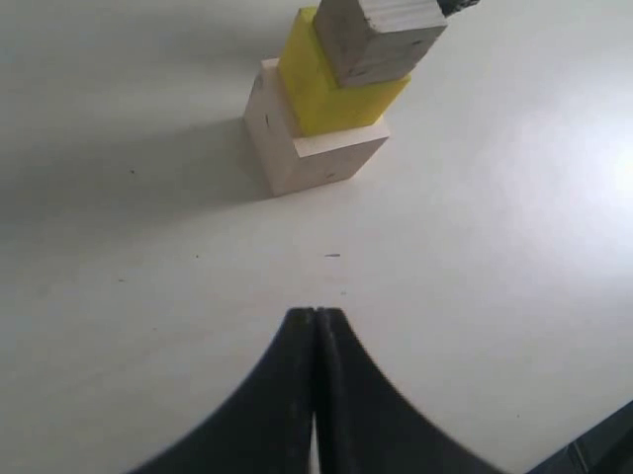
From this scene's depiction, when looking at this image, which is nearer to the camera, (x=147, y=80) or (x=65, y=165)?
(x=65, y=165)

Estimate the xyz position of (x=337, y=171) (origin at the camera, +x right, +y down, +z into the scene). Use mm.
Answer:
(19, -36, 402)

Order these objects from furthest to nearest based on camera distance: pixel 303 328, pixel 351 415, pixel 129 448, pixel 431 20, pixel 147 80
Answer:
pixel 147 80 > pixel 129 448 > pixel 431 20 > pixel 303 328 > pixel 351 415

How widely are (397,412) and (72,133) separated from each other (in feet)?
1.234

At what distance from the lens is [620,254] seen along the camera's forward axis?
0.503m

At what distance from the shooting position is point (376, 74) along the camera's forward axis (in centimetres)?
29.2

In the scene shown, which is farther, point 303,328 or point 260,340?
point 260,340

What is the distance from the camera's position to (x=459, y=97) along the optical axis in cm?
51.4

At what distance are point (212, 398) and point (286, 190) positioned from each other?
0.167m

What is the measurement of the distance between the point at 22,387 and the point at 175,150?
7.80 inches

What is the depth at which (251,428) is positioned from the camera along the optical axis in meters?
0.068

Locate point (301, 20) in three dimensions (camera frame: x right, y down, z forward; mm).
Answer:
(-8, -122, 307)

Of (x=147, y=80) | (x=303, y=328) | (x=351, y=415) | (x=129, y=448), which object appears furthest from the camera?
(x=147, y=80)

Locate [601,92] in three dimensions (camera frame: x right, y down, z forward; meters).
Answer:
(0.341, -0.146, 0.584)

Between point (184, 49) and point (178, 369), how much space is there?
27.3 cm

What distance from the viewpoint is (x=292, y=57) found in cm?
33.1

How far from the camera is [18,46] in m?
0.391

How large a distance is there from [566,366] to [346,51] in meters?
0.347

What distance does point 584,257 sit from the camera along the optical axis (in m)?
0.487

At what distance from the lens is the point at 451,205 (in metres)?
0.462

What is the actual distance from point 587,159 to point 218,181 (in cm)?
40.4

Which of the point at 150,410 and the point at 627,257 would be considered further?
the point at 627,257

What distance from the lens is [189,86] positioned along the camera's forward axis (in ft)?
1.393
